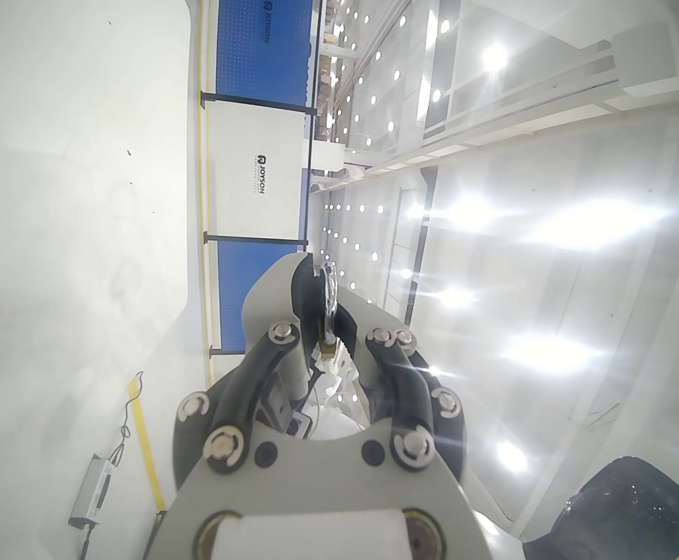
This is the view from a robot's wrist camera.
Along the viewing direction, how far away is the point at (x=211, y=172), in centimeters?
Maybe 287.0 centimeters.

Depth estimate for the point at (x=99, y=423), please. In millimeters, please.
Roughly 286 millimeters.

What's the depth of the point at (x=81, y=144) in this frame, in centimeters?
I'd say 22.5 centimeters.

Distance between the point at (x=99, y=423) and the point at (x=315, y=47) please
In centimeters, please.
Somewhere around 352.0 centimeters.

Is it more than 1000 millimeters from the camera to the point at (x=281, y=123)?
Yes.

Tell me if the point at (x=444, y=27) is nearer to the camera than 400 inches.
Yes.

